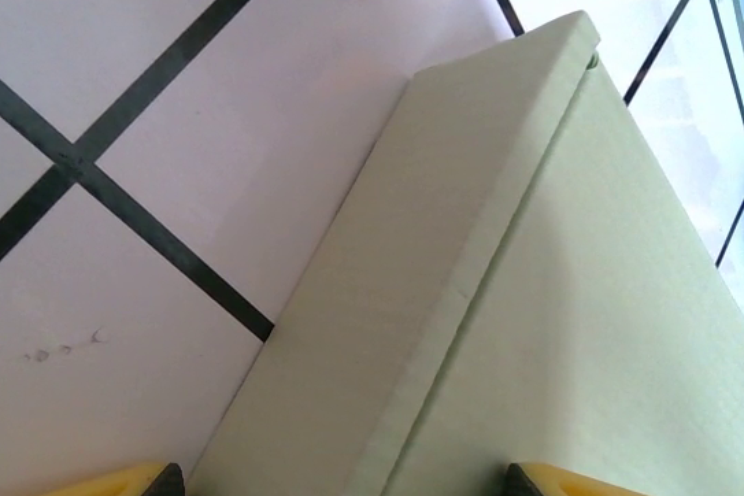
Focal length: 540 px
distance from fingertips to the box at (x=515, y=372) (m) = 0.036
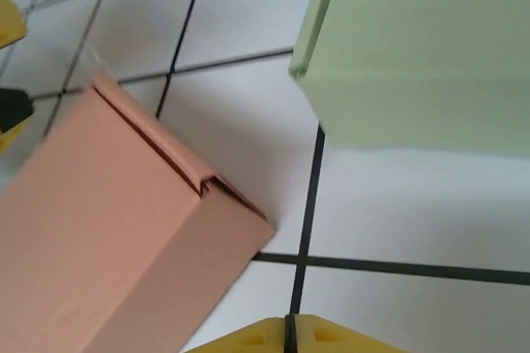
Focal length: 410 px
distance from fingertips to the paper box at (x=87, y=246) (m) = 0.092
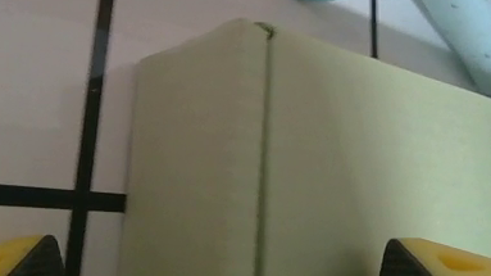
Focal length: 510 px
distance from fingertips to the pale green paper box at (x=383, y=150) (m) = 0.040
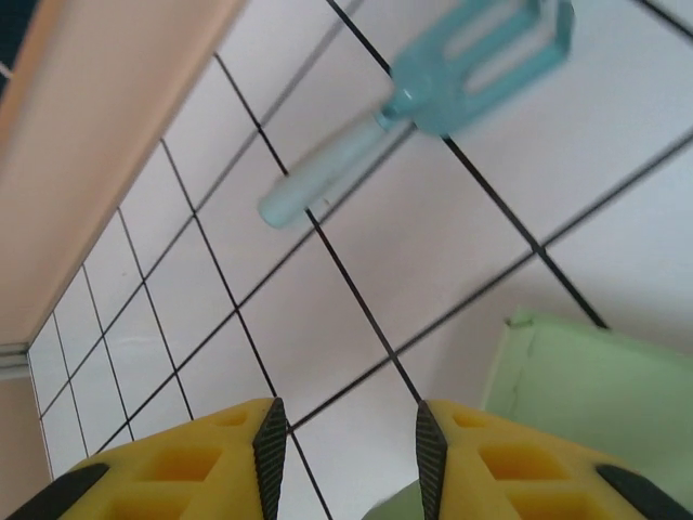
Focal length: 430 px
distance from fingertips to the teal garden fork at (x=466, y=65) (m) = 0.204
